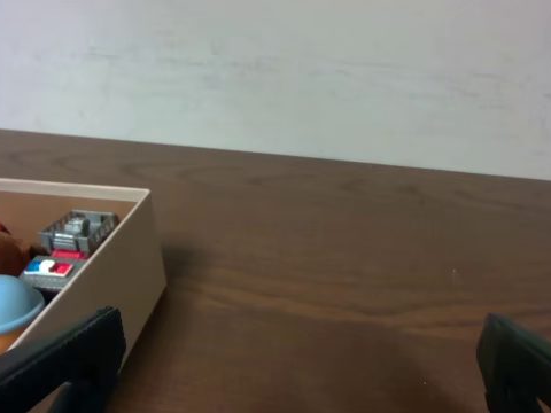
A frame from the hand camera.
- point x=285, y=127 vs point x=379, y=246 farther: point x=285, y=127
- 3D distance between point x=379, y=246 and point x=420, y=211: 0.101 m
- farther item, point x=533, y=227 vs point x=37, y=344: point x=533, y=227
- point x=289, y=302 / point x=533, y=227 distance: 0.329 m
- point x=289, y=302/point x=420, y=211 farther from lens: point x=420, y=211
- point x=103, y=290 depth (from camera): 0.240 m
